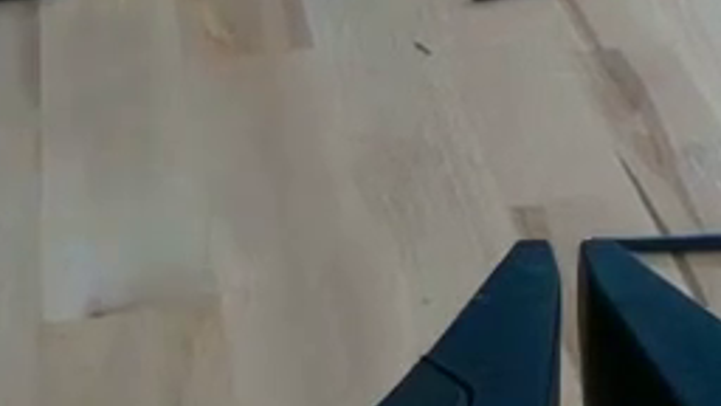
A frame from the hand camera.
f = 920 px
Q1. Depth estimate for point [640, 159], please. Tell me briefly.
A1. About 0.293 m.

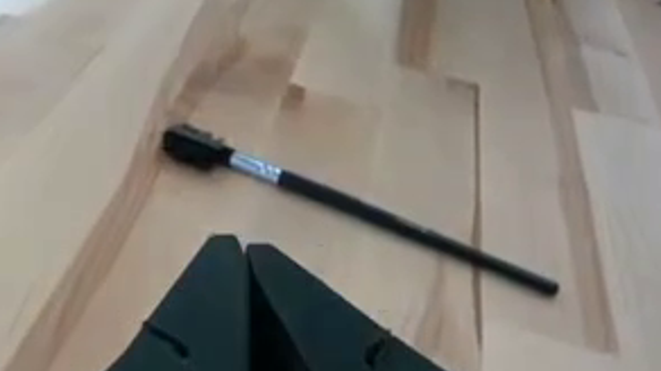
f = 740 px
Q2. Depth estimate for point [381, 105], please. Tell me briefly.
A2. About 0.346 m.

